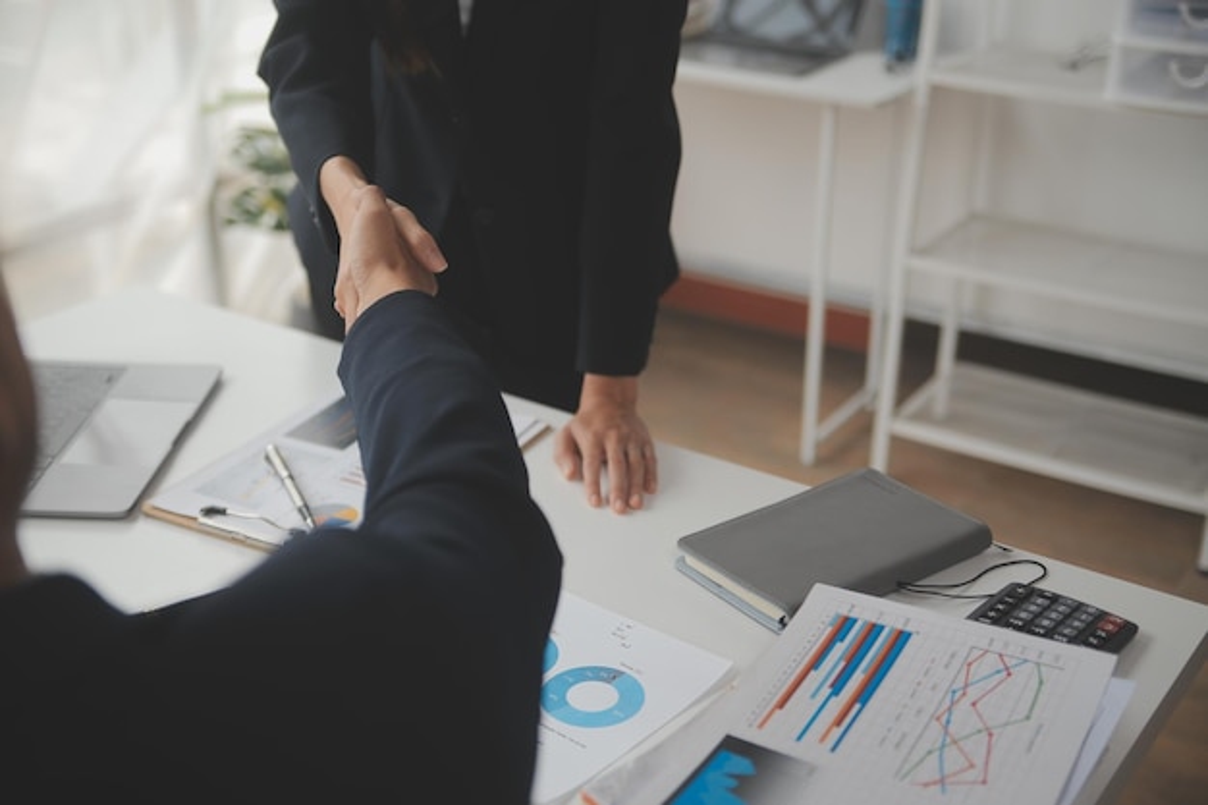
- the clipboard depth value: 150 centimetres
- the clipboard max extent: 29 centimetres
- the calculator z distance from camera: 133 centimetres
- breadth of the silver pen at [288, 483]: 1 centimetre
